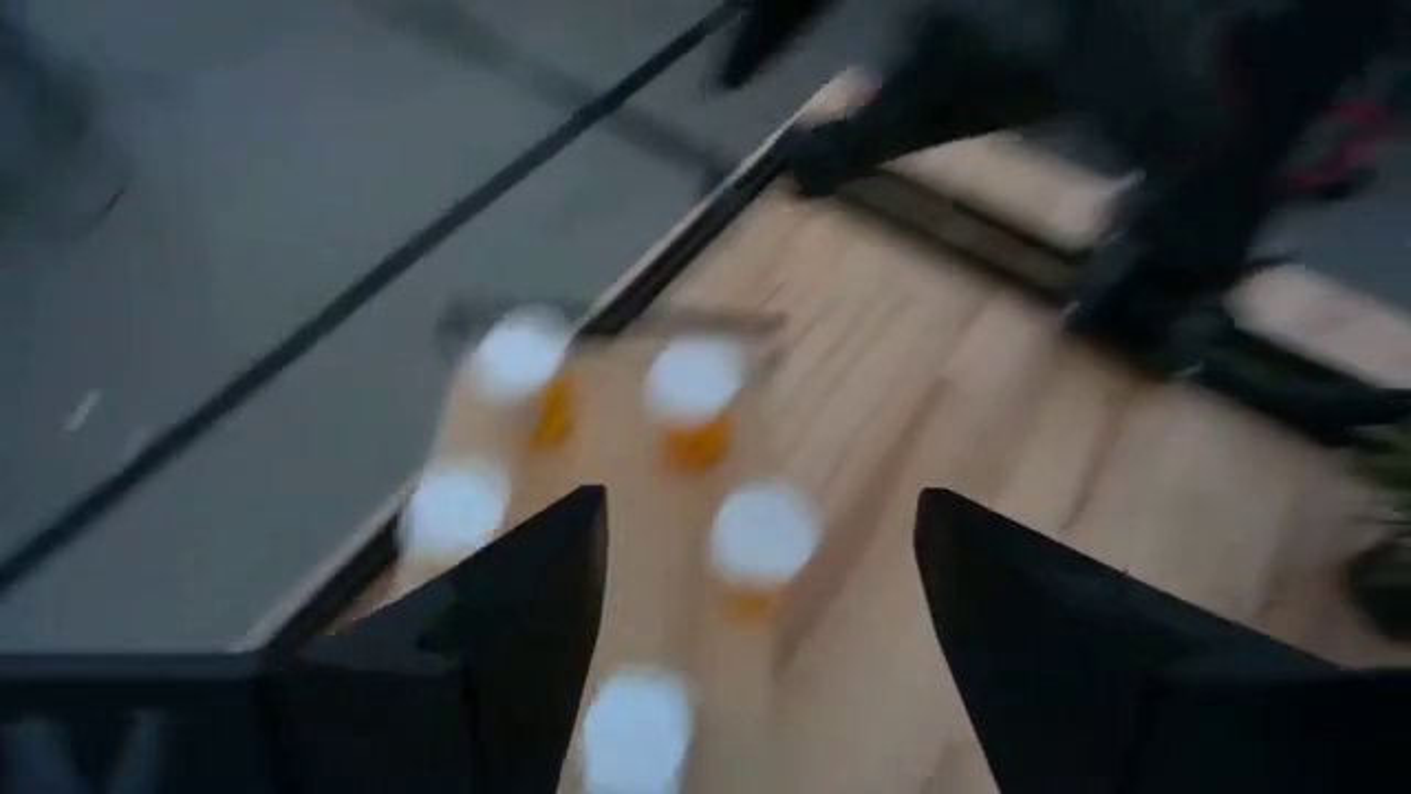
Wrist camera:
### narrower than 7 cm, the white cap near (766, 532)? Yes or no?
Yes

